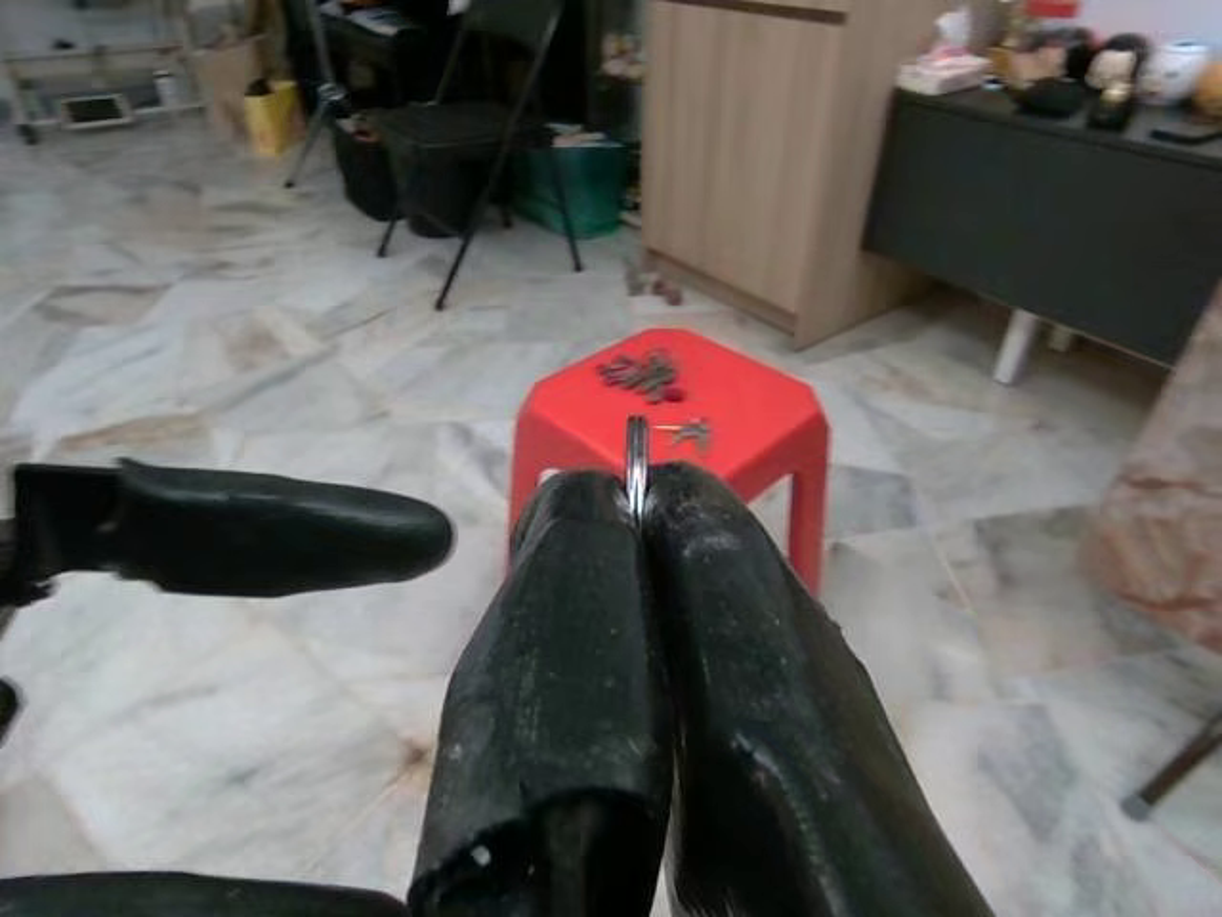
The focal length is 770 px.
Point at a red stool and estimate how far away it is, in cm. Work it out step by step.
Location: (766, 419)
Endpoints: (520, 413), (825, 478)
Span in the image = √((825 − 520)² + (478 − 413)²) = 312 px
Actual span ≈ 36.3 cm
Depth = focal length × actual span / span in the image = 770 × 36.3 / 312 = 89.6 cm
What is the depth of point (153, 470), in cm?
14.6
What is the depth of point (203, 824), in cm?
90.1
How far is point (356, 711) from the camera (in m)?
1.02
